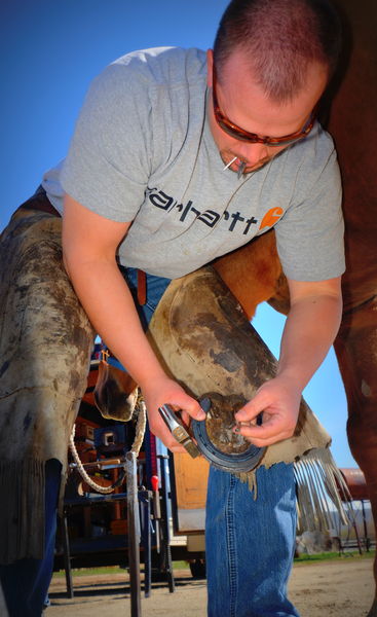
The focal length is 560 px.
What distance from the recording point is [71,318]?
134 cm

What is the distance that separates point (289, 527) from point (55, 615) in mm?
2549

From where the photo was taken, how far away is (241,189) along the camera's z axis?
1.33 metres

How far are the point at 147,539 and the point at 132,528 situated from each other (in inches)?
58.1

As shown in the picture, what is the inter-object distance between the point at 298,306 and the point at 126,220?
49 centimetres

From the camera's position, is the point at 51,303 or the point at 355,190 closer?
the point at 51,303

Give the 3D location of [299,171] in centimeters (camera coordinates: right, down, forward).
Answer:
(27, -33, 136)

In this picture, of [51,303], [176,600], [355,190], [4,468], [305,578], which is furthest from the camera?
[305,578]

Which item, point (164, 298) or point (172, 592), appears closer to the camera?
point (164, 298)

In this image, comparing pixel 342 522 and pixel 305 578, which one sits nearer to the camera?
pixel 342 522

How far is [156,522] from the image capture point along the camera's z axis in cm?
462

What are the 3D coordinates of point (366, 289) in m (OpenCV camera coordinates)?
(0.68, -0.07, 2.13)

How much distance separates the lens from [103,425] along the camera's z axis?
272 inches

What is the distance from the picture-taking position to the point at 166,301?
1554 millimetres

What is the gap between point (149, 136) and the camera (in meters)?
1.18

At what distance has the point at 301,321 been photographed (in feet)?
4.37

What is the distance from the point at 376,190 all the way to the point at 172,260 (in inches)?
31.1

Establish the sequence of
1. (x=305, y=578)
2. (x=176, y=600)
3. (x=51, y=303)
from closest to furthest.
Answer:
1. (x=51, y=303)
2. (x=176, y=600)
3. (x=305, y=578)

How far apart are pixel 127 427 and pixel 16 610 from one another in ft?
15.6

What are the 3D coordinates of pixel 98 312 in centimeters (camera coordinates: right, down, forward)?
(-19, 1, 118)

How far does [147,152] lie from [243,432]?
0.62 meters

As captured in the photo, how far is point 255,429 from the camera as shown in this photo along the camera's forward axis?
3.59ft

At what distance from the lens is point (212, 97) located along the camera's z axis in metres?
1.17
